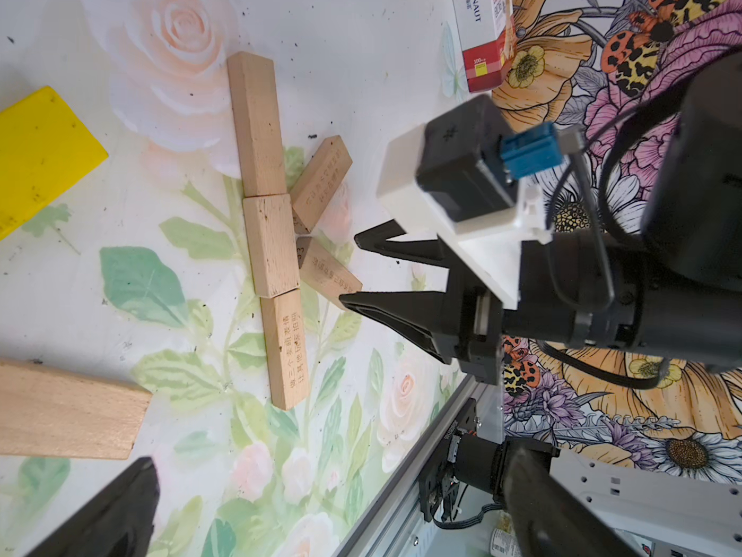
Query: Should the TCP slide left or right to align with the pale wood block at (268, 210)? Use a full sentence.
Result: To grasp the pale wood block at (268, 210), the jaws have to slide left.
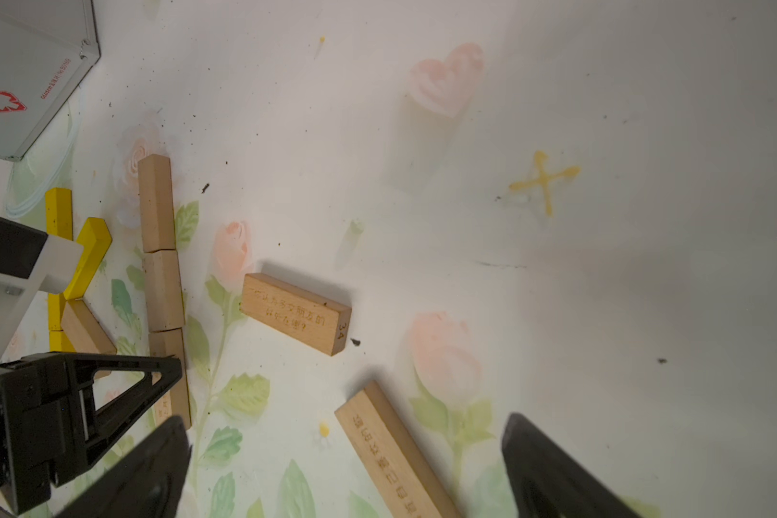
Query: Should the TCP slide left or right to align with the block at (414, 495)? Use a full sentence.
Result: To grasp the block at (414, 495), the jaws have to slide right.
